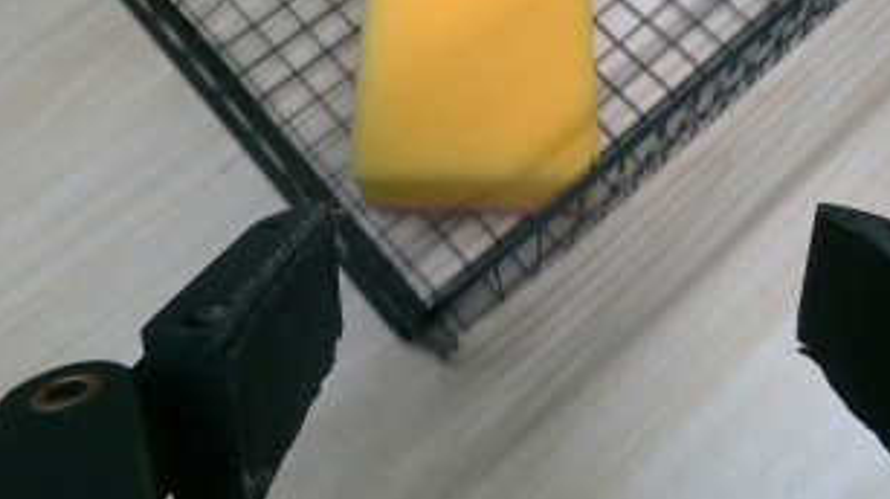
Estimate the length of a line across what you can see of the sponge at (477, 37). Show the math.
Actual size ~ 6.8 cm
Opposite edges: (360, 37), (592, 37)
Apparent size = 592 - 360 = 232 px
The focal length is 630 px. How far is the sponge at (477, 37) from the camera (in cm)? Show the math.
Distance = focal length * actual size / apparent size = 630 * 6.8 / 232 = 18.5 cm
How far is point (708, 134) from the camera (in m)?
0.209
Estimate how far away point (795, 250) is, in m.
0.198
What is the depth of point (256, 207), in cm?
20.5
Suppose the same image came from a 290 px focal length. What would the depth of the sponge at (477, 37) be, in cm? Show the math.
Distance = focal length * actual size / apparent size = 290 * 6.8 / 232 = 8.5 cm
